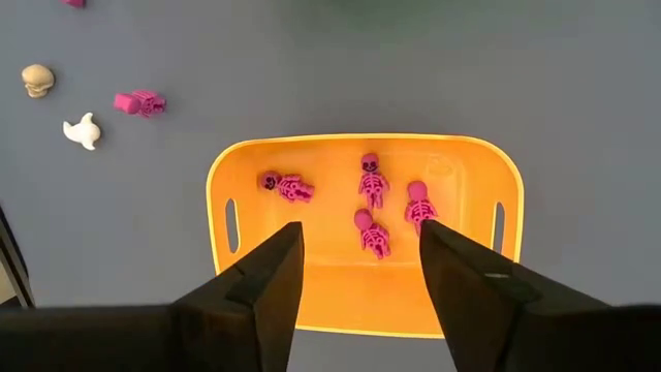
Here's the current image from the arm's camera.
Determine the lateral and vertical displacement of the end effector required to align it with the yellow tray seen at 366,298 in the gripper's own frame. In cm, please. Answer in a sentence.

Shift 1.3 centimeters to the right and 8.0 centimeters down.

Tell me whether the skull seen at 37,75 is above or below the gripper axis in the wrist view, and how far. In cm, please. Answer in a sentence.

Moving 4.6 centimeters up aligns it.

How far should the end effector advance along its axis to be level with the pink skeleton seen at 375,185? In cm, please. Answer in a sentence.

I'd say 9.7 centimeters.

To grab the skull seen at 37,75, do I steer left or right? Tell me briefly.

Should be left.

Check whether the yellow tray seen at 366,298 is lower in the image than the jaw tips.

Yes.

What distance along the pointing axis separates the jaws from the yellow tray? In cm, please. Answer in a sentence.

It's 7.1 centimeters.

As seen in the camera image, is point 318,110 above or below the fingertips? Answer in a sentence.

In the camera image, point 318,110 is above the fingertips.

